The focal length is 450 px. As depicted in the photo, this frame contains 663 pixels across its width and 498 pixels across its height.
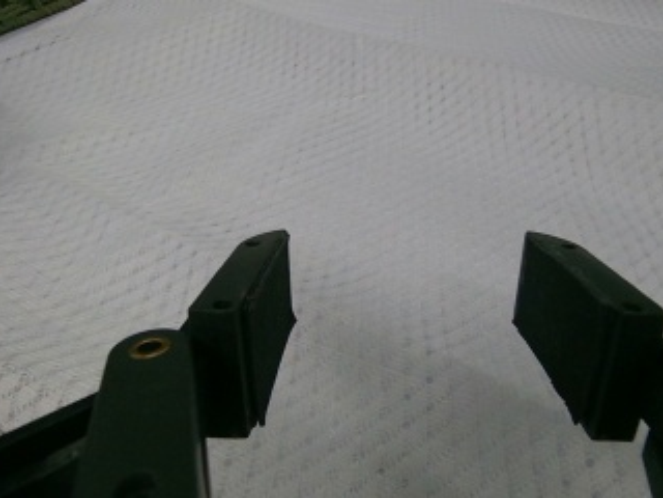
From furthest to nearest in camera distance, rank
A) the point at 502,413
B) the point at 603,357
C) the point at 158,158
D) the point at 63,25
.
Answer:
the point at 63,25, the point at 158,158, the point at 502,413, the point at 603,357

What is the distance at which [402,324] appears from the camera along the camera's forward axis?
137 mm

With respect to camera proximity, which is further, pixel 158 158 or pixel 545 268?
pixel 158 158

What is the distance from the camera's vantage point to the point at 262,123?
0.212 m

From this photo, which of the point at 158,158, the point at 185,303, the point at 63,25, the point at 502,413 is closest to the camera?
the point at 502,413

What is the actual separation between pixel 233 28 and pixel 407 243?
186 millimetres

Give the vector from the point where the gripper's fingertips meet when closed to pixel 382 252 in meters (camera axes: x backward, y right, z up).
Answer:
(-0.045, 0.000, 0.005)

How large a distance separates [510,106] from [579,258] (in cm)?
13.9

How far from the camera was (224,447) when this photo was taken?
4.66 inches

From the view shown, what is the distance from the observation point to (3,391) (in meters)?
0.134

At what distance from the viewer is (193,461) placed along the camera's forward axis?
0.160ft

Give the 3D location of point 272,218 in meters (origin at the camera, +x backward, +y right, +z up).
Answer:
(-0.171, -0.022, 0.011)

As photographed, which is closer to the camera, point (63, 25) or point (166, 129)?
point (166, 129)

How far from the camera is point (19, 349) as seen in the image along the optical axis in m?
0.143

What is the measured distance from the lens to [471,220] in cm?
16.3

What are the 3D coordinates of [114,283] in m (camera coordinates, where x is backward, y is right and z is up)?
(-0.157, -0.072, -0.012)

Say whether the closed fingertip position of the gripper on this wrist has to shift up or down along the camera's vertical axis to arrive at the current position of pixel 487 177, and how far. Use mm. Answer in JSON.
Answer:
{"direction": "up", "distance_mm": 35}

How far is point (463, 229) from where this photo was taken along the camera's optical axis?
0.160m

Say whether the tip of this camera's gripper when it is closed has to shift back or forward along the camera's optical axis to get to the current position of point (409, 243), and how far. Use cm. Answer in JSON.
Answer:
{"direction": "forward", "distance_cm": 4.7}

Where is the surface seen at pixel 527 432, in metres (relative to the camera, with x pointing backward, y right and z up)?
(-0.113, 0.051, -0.048)

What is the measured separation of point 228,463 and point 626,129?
0.635 feet

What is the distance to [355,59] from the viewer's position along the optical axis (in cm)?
23.6

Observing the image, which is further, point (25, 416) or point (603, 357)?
point (25, 416)

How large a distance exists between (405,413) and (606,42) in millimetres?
246

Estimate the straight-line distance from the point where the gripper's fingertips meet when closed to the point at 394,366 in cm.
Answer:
3.2

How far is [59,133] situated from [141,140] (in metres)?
0.041
